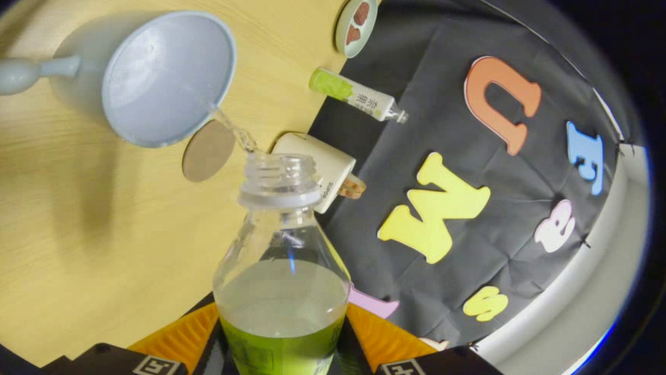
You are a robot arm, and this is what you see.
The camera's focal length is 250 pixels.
Of the two, the point at (x=263, y=231) and the small green-capped bottle at (x=356, y=94), which is closest to the camera? Answer in a sentence.
The nearer one is the point at (x=263, y=231).
How far away from the viewer does the point at (x=339, y=330) sit? Round it. Tell me briefly.
Roughly 0.10 metres.
What distance is the point at (x=433, y=67) from the camera at? Round it. Answer in a sentence.
The camera is 0.60 metres from the point at (x=433, y=67).
Please report the distance between the lens and the point at (x=439, y=225). Round it. Tell me briefly.
Approximately 0.75 metres.
Estimate depth: the point at (x=484, y=185). Round it. Tell me briefly.
0.71 metres or so.
which one is more distant the point at (x=468, y=73) or the point at (x=458, y=228)
Answer in a sentence.
The point at (x=458, y=228) is the farther one.
What distance is there between the small green-capped bottle at (x=356, y=94) and the point at (x=484, y=185)? Round it. Answer in a sentence.
That's roughly 0.56 metres.
